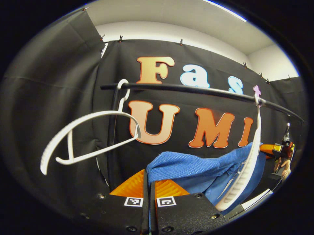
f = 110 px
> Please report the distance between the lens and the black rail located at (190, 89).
The black rail located at (190, 89) lies at roughly 21.4 centimeters from the camera.
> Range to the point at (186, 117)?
In camera coordinates, the point at (186, 117) has a depth of 67.9 centimeters.
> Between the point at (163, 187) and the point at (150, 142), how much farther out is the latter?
Measured from the camera, the point at (150, 142) sits behind the point at (163, 187) by 60.0 centimeters.
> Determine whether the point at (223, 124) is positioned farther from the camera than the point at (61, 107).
Yes.
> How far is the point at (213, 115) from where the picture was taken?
Looking through the camera, the point at (213, 115) is about 68.3 centimeters away.
